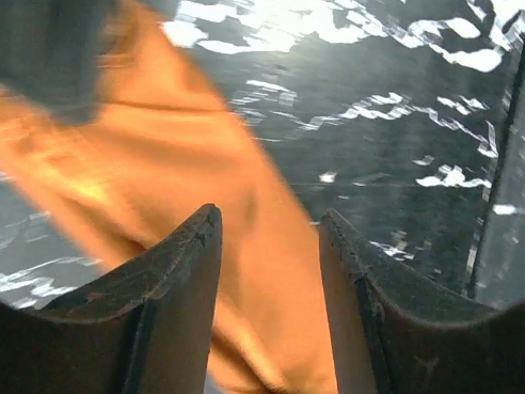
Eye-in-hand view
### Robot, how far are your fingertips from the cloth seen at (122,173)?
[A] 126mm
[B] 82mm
[B]

